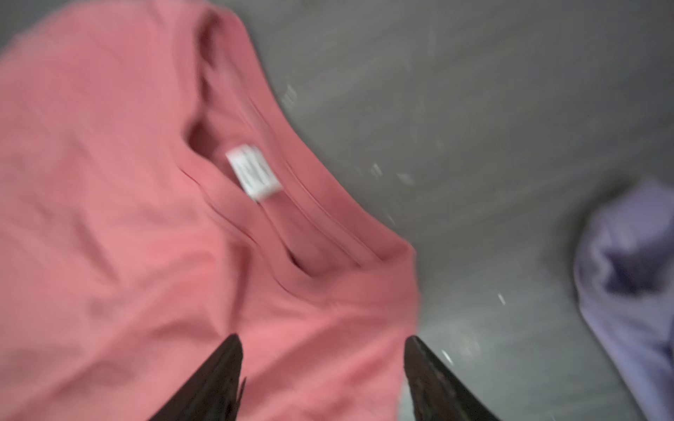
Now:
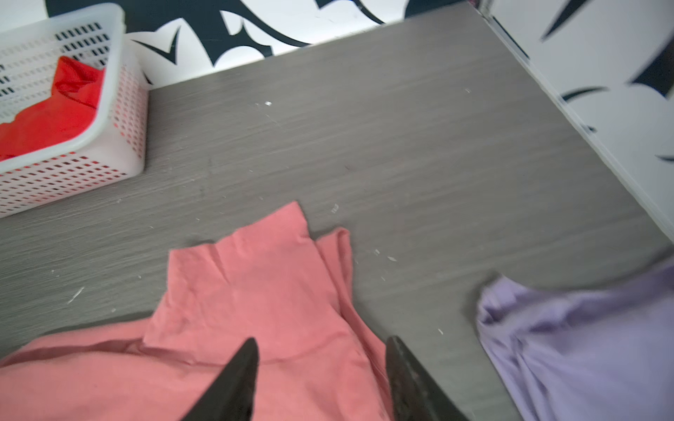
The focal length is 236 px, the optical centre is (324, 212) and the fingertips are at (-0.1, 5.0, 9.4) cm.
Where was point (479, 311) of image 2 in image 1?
[593, 262]
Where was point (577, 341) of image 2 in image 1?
out of view
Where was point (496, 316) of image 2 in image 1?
[630, 273]
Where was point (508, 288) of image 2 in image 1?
[658, 206]
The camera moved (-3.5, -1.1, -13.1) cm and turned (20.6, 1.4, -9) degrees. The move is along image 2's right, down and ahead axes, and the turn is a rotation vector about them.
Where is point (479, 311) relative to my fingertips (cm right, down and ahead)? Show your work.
In image 1: (593, 262)
Lens distortion: small
Corrected for the turn = (593, 262) rotated by (-20.6, -1.4, 9) degrees = (611, 411)
Shift in x = 611 - 479 = 132 px
Pixels from centre = 611 - 324 = 287 px
Depth = (focal length · move right - pixels from centre · move ahead) / shift = (236 · (-3.5) - 287 · (-13.1)) / 132 = (-826 - (-3759.7)) / 132 = 2933.7 / 132 = 22.2 cm
Right of the camera ≈ 14.7 cm
Down from the camera ≈ 8.8 cm
Offset = (right, down, depth) - fingertips = (14.7, 8.8, 22.2) - (-0.1, 5.0, 9.4) = (14.8, 3.8, 12.8) cm
Is that point where the fingertips would close? no
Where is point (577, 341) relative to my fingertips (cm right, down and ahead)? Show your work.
In image 1: out of view, so can't triangulate
Depth by eye ≈ 19.4 cm
Right of the camera ≈ 21.0 cm
Down from the camera ≈ 10.0 cm
Offset = (right, down, depth) - fingertips = (21.0, 10.0, 19.4) - (-0.1, 5.0, 9.4) = (21.1, 5.0, 10.0) cm
Is that point where the fingertips would close? no
